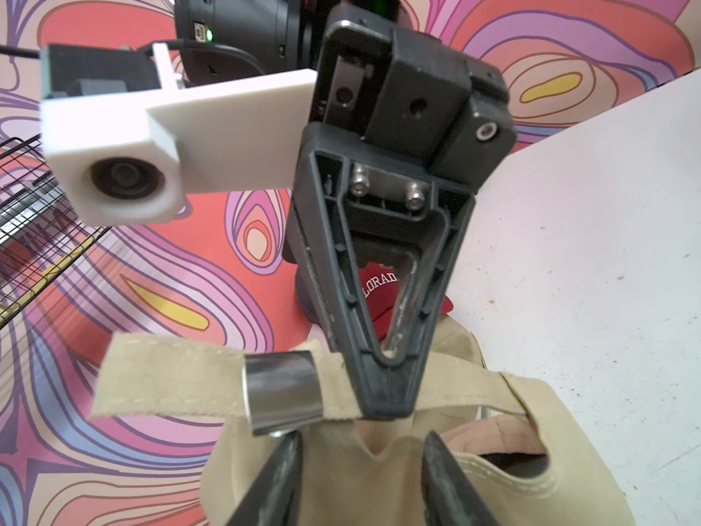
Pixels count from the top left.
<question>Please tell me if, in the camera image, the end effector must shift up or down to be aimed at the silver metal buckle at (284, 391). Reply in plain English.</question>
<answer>In the wrist camera frame, the gripper points at the silver metal buckle at (284, 391) by going up.</answer>
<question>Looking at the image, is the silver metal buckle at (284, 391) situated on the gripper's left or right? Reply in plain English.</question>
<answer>Compared with the jaws, the silver metal buckle at (284, 391) is off to the left.</answer>
